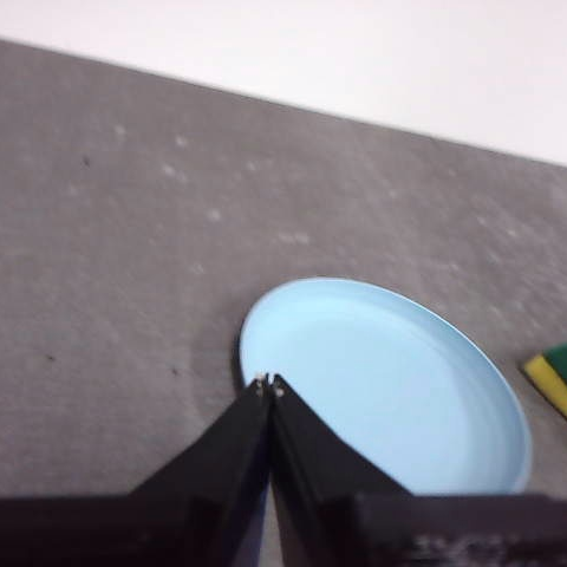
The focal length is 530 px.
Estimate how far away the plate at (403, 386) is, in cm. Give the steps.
Physical size ≈ 21.1 cm
Opposite edges: (261, 297), (528, 470)
Apparent size = sqrt((528 - 261)^2 + (470 - 297)^2) = 318 px
Distance from the camera = focal length * physical size / apparent size = 530 * 21.1 / 318 = 35.2 cm
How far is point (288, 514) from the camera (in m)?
0.097
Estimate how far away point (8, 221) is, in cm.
40.3
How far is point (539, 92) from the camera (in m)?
0.865
